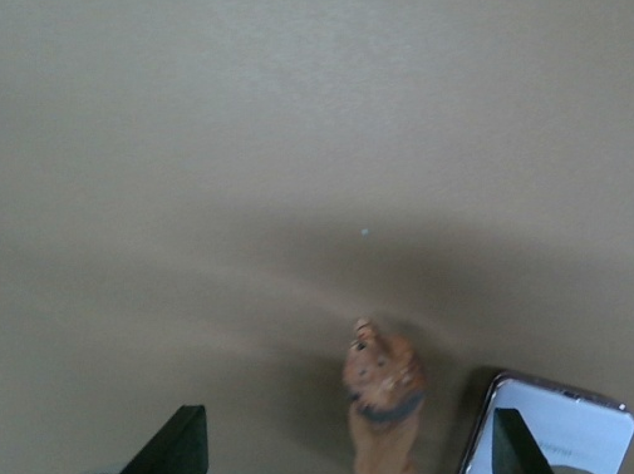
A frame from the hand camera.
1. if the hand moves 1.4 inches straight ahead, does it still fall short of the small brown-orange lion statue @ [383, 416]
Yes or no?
no
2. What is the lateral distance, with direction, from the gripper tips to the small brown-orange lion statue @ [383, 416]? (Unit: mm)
right by 11 millimeters
